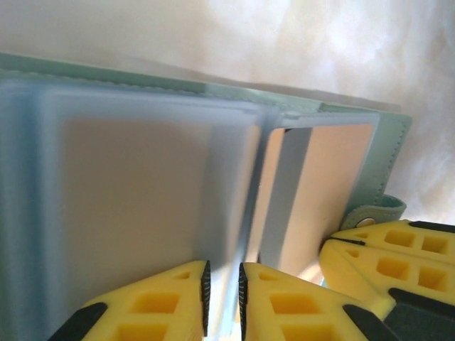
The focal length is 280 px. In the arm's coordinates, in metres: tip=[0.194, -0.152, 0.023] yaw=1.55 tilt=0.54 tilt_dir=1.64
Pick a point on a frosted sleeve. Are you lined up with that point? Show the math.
Frosted sleeve: pixel (143, 199)
Where the gripper would land: (215, 262)
Offset right in the image: about -0.023 m
Offset up in the image: about 0.033 m
Image right, in the arm's axes = (cos(yaw), sin(yaw)) = (cos(1.55), sin(1.55)) = (0.021, 1.000)
Image up, in the arm's axes = (-sin(yaw), cos(yaw)) = (-1.000, 0.021)
Move = offset right * image right + offset up * image up = -0.023 * (0.021, 1.000) + 0.033 * (-1.000, 0.021) = (-0.033, -0.022) m
Goal = tip + move = (0.194, -0.152) + (-0.033, -0.022) = (0.161, -0.174) m
Distance to move = sqrt((-0.033)^2 + (-0.022)^2) = 0.040 m
Lined up (within 0.02 m)? 0.040 >= 0.02, so no
